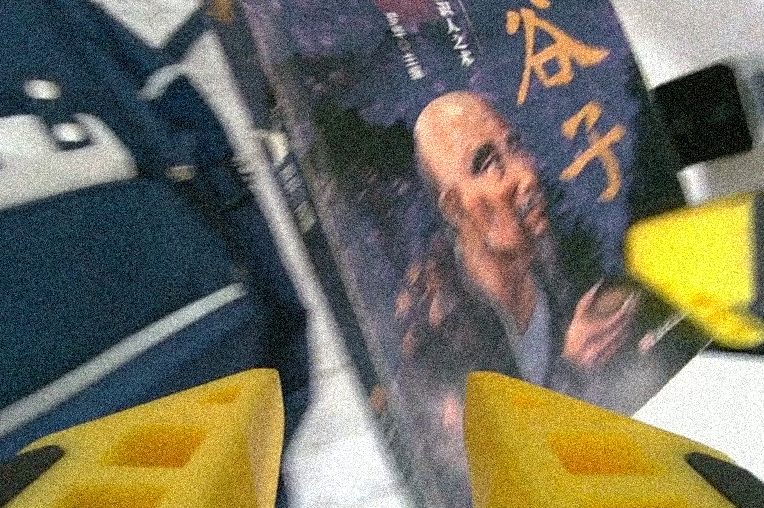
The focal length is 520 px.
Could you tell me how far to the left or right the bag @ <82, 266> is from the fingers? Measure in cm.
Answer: Left: 15.9 cm.
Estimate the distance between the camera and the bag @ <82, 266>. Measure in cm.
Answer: 27.6 cm.
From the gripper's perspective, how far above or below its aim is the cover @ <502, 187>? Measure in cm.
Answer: Up: 0.9 cm.
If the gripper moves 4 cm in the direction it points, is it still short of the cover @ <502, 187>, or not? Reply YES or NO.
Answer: YES.
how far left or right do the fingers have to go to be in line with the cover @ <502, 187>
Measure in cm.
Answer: Right: 3.8 cm.
